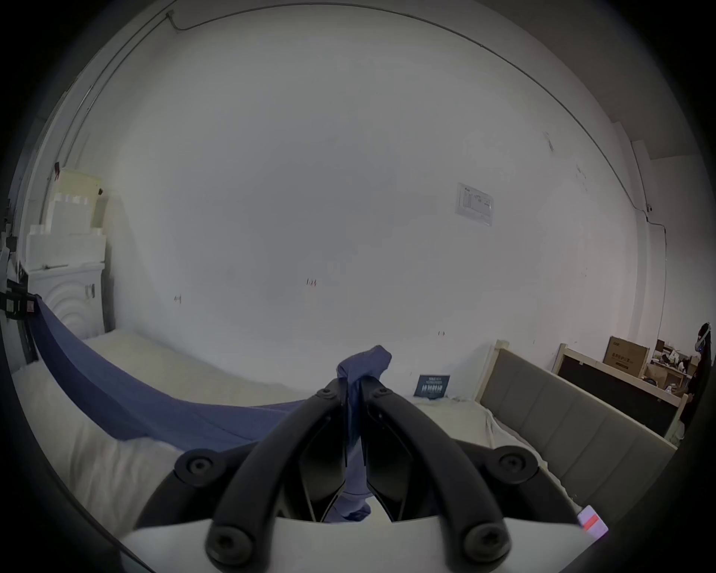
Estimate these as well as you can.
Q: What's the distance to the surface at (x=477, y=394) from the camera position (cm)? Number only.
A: 91.5
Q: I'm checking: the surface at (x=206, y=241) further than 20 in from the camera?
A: yes
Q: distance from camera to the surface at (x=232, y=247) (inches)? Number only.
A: 30.2
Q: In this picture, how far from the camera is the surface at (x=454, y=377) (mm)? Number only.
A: 952
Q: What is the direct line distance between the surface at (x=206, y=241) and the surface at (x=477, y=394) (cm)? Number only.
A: 149.8
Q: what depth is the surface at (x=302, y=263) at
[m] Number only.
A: 0.811
